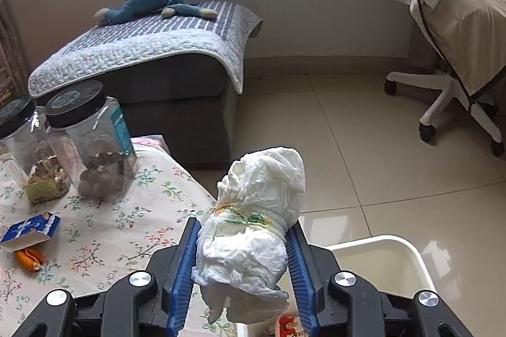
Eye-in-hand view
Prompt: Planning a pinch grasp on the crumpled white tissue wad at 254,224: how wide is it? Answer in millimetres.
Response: 32 millimeters

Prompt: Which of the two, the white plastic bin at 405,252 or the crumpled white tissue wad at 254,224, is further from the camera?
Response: The white plastic bin

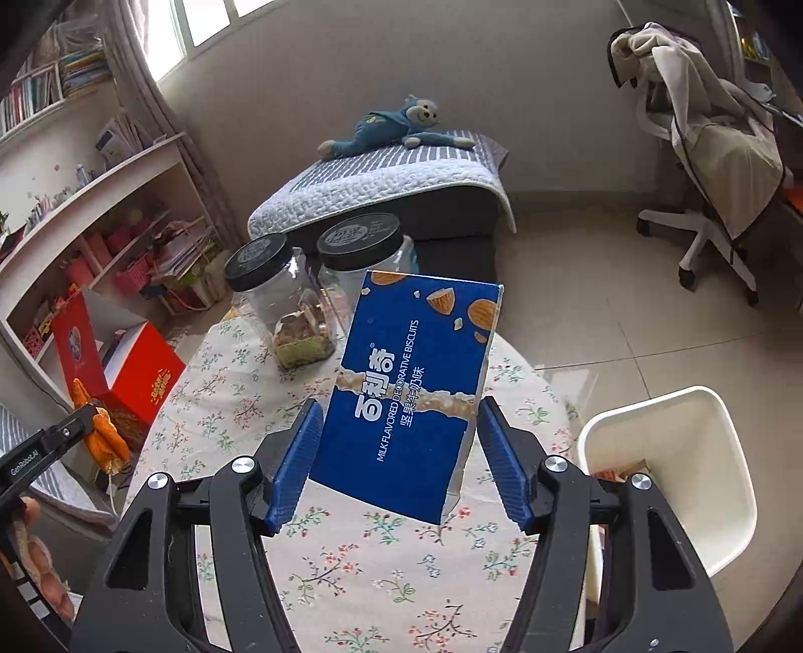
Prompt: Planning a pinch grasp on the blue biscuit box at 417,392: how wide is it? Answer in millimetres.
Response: 54 millimeters

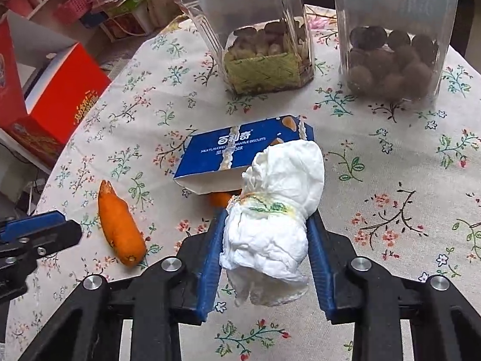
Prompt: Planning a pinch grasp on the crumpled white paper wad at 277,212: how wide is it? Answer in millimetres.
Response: 31 millimeters

